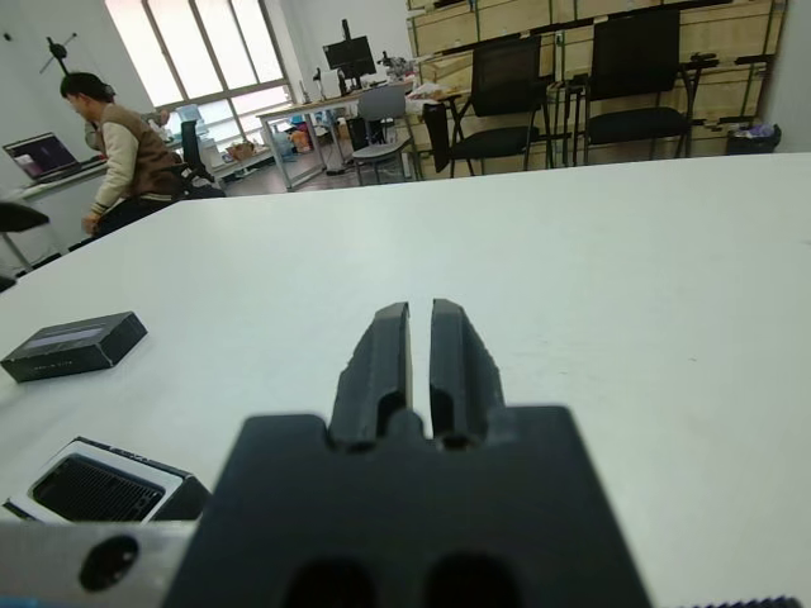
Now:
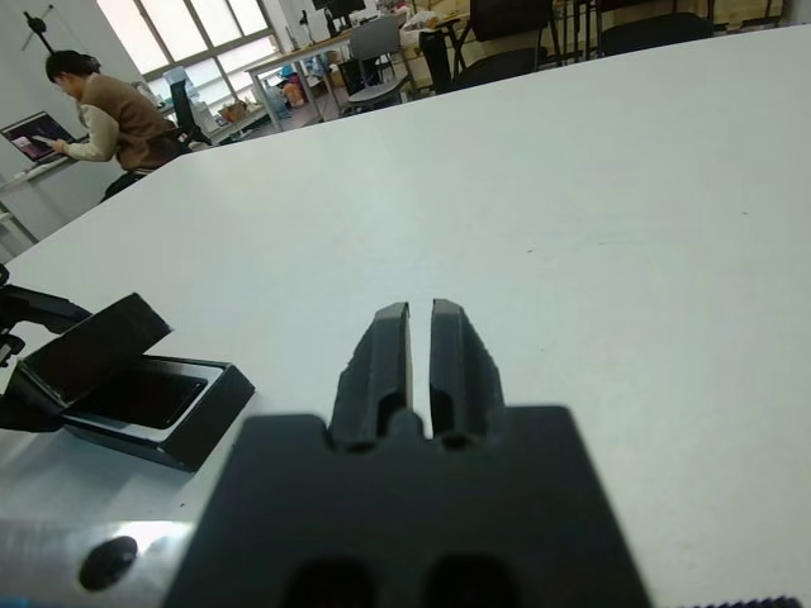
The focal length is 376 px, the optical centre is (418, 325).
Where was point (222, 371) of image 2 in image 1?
[182, 481]
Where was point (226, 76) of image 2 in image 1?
[237, 117]
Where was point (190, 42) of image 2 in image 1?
[207, 83]
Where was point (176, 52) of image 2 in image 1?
[192, 91]
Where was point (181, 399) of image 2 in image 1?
[138, 509]
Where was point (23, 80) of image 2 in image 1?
[35, 99]
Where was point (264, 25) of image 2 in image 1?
[279, 76]
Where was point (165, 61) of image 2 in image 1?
[180, 97]
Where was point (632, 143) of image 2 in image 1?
[604, 262]
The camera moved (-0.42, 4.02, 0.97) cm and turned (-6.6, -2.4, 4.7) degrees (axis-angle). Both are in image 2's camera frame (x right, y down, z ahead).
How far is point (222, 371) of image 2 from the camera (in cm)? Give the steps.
In image 1: (182, 481)
Lens distortion: small
With the camera's turn undone = (182, 481) rotated by (6.6, 2.4, -4.7) degrees = (223, 446)
Parallax in y = 446 − 371 = 75 px
Pixels from centre = 446 − 325 = 121 px
Depth = (focal length × move down − pixels from centre × move ahead) ÷ parallax = (376 × 4.02 − 121 × 0.97) ÷ 75 = (1511.52 − 117.37) ÷ 75 = 1394.15 ÷ 75 = 18.6 cm
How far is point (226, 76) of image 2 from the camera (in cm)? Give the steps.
In image 1: (237, 117)
Lens distortion: small
With the camera's turn undone = (237, 117) rotated by (6.6, 2.4, -4.7) degrees = (225, 78)
Parallax in y = 78 − 76 = 2 px, too small to triangulate
Depth ≈ 430.3 cm
